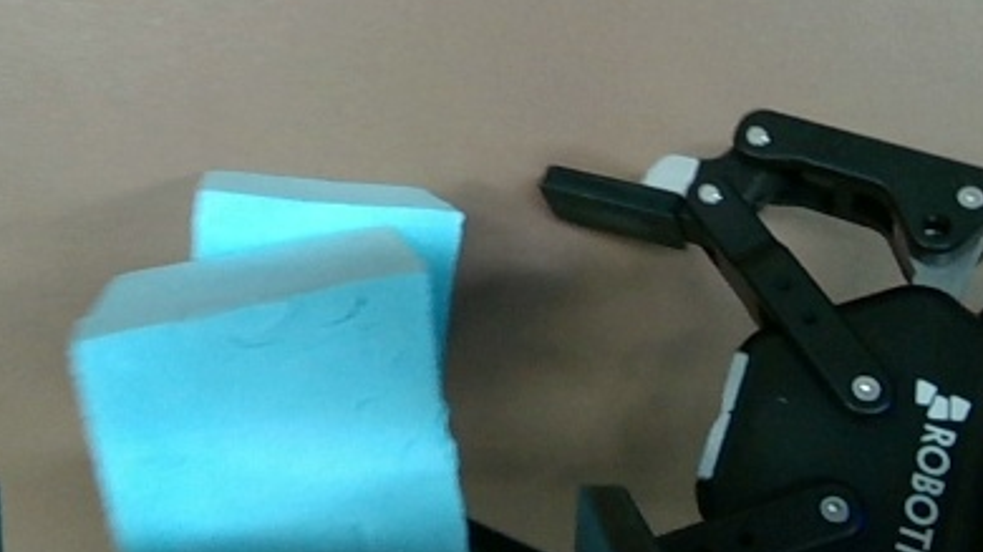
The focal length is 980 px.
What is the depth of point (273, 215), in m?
0.22
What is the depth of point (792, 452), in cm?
18.4
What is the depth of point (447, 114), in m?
0.28
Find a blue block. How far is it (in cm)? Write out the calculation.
Location: (275, 454)
Opposite edges: (102, 488), (444, 411)
Span in pixels = sqrt((444 - 102)^2 + (488 - 411)^2) = 351 px
Real span: about 5.7 cm
Depth = focal length * real span / span in pixels = 980 * 5.7 / 351 = 15.9 cm
